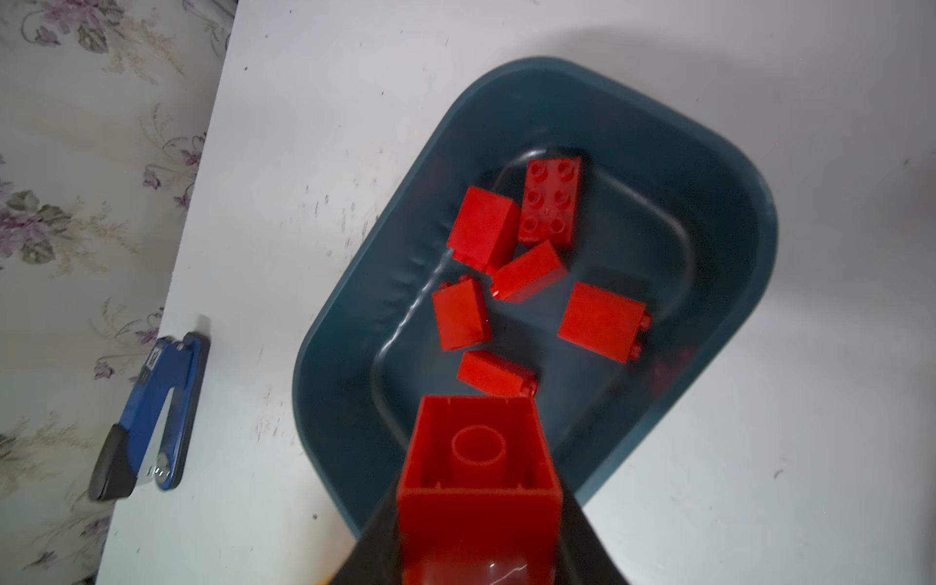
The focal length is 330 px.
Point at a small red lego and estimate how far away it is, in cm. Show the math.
Pixel: (554, 177)
Edges: (524, 198), (576, 204)
Apparent span = sqrt((576 - 524)^2 + (204 - 198)^2) = 52 px
Real span ≈ 3.1 cm
Depth = focal length * real span / apparent span = 330 * 3.1 / 52 = 19.7 cm
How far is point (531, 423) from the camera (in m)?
0.084
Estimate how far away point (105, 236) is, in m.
0.384
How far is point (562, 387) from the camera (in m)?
0.200
